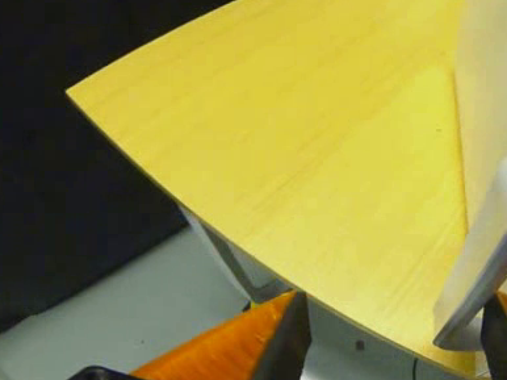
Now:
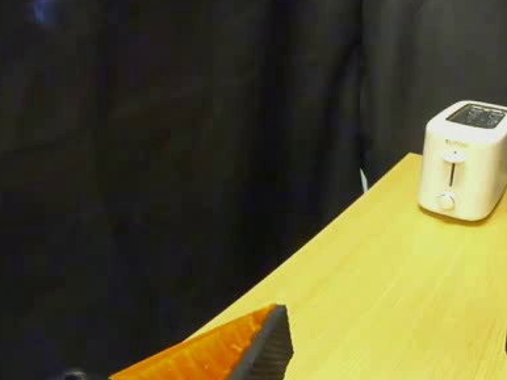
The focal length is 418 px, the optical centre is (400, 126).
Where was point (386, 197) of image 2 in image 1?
out of view
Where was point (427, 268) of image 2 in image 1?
[377, 7]
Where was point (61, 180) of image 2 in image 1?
out of view
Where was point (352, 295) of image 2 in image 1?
[300, 17]
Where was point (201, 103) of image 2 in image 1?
out of view
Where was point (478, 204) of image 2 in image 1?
out of view
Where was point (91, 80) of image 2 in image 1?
out of view
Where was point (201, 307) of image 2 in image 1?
hidden
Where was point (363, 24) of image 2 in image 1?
out of view
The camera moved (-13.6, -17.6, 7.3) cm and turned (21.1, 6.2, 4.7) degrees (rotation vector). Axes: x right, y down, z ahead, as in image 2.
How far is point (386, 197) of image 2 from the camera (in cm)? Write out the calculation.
Match in image 1: out of view, so can't triangulate
Depth by eye: about 67.2 cm
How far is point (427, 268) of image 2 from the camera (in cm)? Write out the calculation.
Match in image 1: (377, 7)
Lens distortion: too large to triangulate
Depth by eye: about 50.6 cm
